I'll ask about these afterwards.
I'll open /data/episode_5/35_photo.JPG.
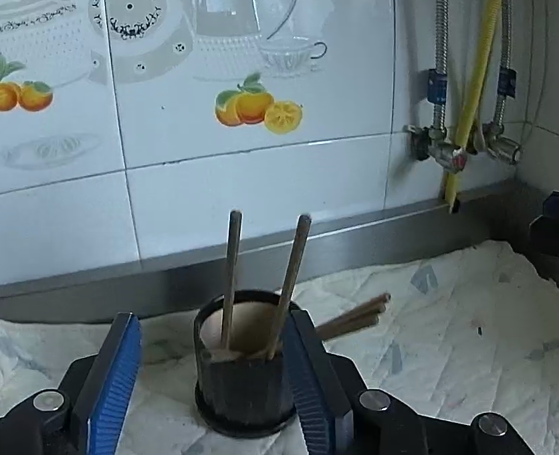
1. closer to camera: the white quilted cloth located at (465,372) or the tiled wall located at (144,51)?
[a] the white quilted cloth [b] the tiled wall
b
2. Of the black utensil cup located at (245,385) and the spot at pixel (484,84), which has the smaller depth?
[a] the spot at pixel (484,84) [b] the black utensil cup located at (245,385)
b
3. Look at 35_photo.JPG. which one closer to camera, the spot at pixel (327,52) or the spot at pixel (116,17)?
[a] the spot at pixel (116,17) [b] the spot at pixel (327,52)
a
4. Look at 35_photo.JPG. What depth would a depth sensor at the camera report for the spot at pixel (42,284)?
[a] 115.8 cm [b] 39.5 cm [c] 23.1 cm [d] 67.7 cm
b
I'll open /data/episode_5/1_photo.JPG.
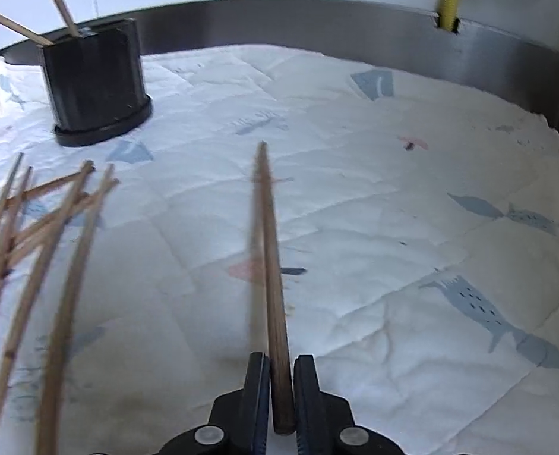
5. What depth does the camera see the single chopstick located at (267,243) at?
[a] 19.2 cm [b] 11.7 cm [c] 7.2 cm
a
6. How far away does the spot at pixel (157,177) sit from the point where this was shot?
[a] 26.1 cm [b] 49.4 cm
a
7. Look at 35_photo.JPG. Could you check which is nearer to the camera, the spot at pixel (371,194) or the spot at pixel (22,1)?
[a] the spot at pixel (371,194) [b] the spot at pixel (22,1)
b
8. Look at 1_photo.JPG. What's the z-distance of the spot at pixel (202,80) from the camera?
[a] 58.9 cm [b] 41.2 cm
b
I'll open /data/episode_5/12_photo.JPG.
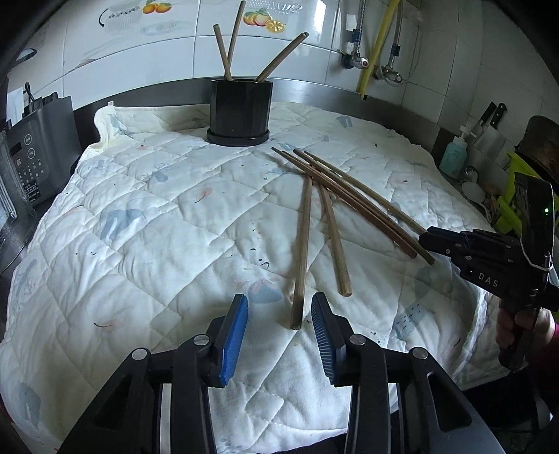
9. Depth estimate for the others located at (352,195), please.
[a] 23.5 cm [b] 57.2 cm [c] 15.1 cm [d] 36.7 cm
a
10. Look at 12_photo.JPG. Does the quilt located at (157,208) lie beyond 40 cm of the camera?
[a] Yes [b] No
b
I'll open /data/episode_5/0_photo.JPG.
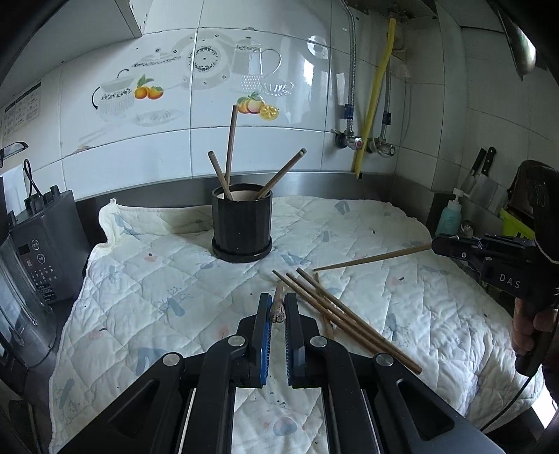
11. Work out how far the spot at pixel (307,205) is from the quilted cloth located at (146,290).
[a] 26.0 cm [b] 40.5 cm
b
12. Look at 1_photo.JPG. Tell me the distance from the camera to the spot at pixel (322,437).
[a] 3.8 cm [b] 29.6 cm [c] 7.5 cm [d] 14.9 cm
c
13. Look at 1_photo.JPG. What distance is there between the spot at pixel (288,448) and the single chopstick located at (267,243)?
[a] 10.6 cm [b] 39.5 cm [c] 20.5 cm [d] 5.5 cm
a
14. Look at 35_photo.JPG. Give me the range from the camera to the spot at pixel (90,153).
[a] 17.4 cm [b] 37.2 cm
b
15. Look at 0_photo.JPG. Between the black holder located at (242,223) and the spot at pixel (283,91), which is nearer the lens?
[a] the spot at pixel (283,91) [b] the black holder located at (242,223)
b
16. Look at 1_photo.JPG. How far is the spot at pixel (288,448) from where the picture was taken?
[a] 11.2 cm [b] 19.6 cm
a
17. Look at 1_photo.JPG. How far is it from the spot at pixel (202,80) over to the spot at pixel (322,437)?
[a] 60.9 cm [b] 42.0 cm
b
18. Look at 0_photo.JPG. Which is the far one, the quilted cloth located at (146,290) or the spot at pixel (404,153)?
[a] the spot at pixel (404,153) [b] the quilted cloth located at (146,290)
a
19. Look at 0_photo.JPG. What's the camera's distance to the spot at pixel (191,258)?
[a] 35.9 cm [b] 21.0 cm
a
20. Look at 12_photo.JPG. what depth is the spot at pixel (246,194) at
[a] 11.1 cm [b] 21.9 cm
b
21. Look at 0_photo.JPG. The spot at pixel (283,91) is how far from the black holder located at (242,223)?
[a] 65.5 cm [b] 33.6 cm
b
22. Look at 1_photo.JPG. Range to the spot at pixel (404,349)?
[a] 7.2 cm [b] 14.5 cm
b
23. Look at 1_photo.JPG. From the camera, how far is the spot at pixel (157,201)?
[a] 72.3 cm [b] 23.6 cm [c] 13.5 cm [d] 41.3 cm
b
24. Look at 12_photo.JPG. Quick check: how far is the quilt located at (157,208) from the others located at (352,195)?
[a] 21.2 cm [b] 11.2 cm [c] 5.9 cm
a
